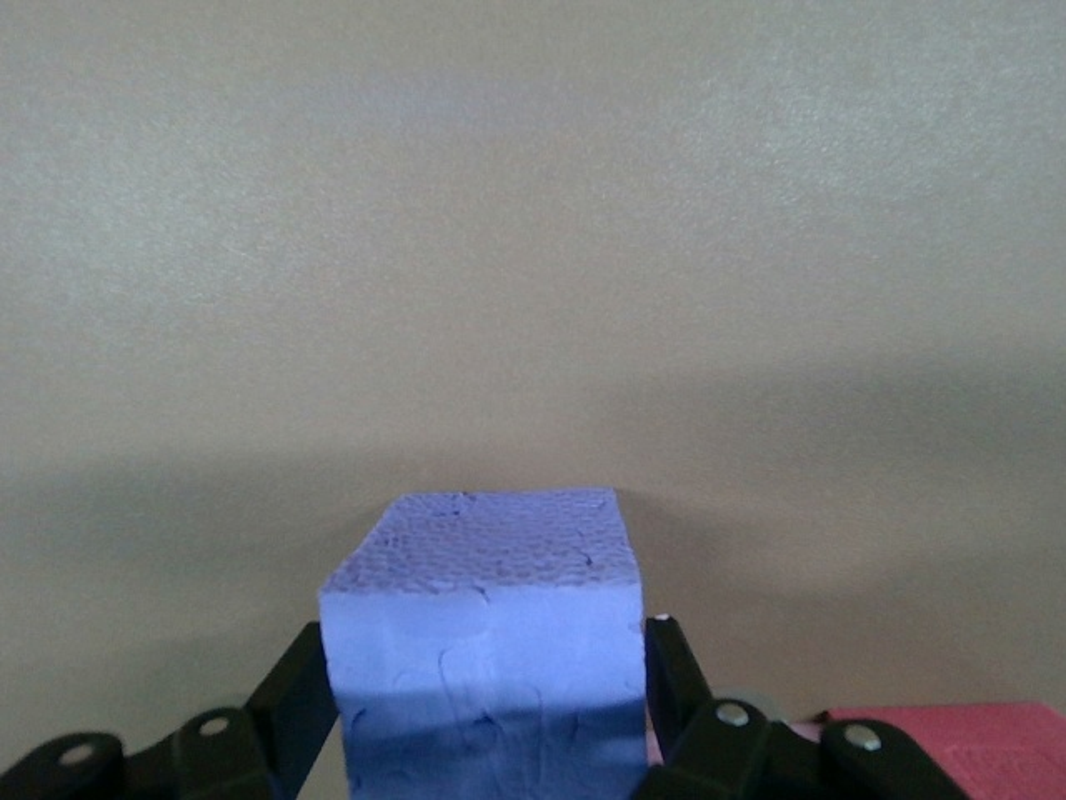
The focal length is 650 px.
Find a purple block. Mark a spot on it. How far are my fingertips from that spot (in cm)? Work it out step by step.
Where the fingertips would meet: at (494, 637), depth ≈ 16.4 cm
Purple block: at (483, 615), depth ≈ 11.8 cm
Forward = object depth - fingertip depth = 11.8 - 16.4 = -4.6 cm
Right of the fingertips ≈ 0.1 cm
Down from the fingertips ≈ -2.1 cm
Straight-line distance = sqrt(forward^2 + right^2 + down^2) = sqrt((-4.6)^2 + 0.1^2 + (-2.1)^2) = 5.1 cm
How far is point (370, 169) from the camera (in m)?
0.166
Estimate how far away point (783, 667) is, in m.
0.180
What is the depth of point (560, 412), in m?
0.173
